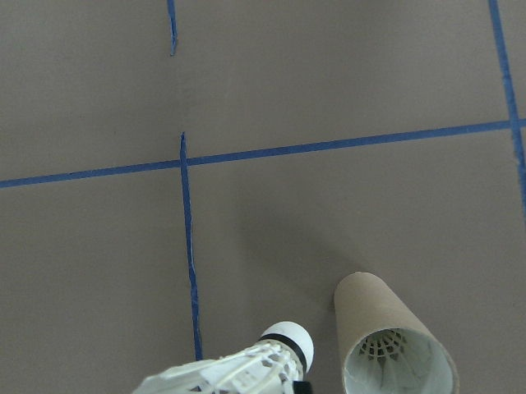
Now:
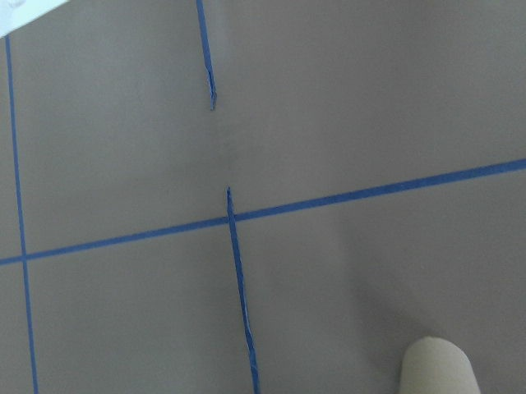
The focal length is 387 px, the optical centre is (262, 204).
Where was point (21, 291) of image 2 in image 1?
out of view
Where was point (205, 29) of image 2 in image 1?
out of view
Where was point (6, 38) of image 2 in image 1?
out of view
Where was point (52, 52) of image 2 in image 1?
out of view
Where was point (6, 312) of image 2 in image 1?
out of view
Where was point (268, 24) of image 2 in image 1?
out of view
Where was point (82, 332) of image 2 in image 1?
out of view
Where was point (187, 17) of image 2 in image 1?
out of view
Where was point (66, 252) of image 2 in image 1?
out of view
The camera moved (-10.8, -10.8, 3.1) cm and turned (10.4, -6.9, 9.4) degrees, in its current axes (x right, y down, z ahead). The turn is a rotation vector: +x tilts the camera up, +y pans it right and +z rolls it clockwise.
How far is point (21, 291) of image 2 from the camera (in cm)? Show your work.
In image 1: out of view, so can't triangulate
Estimated depth ≈ 58.3 cm
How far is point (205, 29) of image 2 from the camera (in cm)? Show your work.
In image 1: out of view, so can't triangulate
Estimated depth ≈ 48.6 cm
